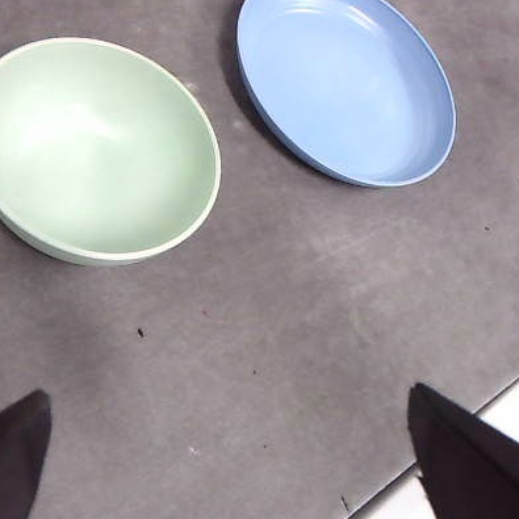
Q: Is the blue plate at column 343, row 76 less than 23 cm away from the gripper tips or not?
1: Yes 2: No
A: 2: No
Q: How much lateral travel brings the tool tip in line with the green bowl at column 92, row 149?
1: 8.7 cm to the right 2: 8.7 cm to the left
A: 2: 8.7 cm to the left
Q: How much farther forward along the tool axis is the green bowl at column 92, row 149 than the fingertips?
1: 4.7 cm 2: 14.8 cm 3: 26.3 cm 4: 8.3 cm
A: 3: 26.3 cm
